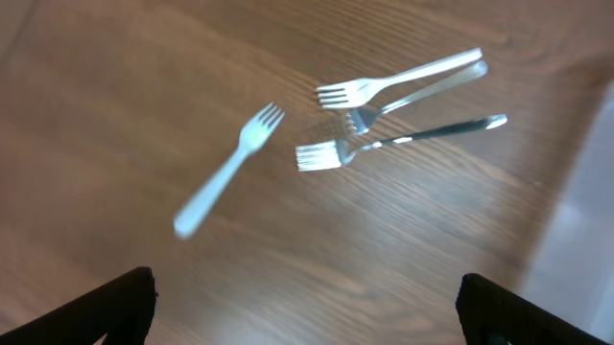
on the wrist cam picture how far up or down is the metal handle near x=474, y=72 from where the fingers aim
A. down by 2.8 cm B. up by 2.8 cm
B
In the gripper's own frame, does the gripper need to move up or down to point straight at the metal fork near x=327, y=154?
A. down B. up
A
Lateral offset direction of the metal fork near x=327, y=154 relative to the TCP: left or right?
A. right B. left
A
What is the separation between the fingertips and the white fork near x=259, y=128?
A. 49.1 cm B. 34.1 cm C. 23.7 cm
C
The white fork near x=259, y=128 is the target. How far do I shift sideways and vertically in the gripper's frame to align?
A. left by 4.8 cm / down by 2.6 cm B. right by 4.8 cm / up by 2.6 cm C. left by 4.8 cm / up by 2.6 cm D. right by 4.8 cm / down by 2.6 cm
A
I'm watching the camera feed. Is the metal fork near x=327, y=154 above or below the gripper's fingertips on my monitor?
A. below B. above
B
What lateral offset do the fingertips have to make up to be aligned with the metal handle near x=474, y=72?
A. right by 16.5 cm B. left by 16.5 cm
A
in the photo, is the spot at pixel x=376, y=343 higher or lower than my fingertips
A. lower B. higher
A
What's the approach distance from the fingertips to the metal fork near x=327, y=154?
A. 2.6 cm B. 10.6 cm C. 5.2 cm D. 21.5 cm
D
